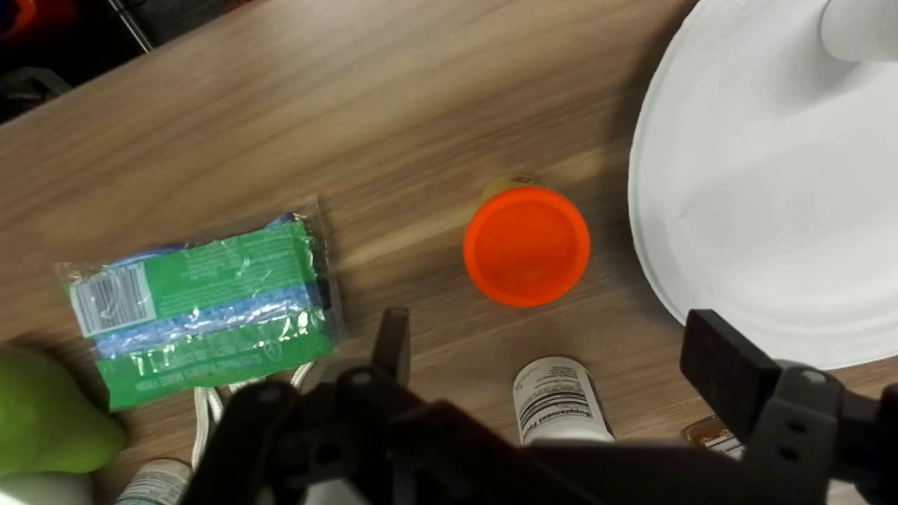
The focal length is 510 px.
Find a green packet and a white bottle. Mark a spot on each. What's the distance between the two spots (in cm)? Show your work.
Green packet: at (210, 308), depth ≈ 24.2 cm
White bottle: at (561, 399), depth ≈ 25.5 cm
Gap in the image plane ≈ 17.4 cm
Depth gap = 25.5 − 24.2 = 1.3 cm
Straight-line distance = √(gap in the image plane² + depth gap²) = √(17.4² + 1.3²) = 17.4 cm
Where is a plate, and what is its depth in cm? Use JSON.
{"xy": [758, 232], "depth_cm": 25.9}
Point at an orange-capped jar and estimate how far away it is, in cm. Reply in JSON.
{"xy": [525, 245], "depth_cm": 18.9}
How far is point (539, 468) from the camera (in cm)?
7.9
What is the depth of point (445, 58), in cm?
22.9
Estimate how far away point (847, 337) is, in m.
0.27
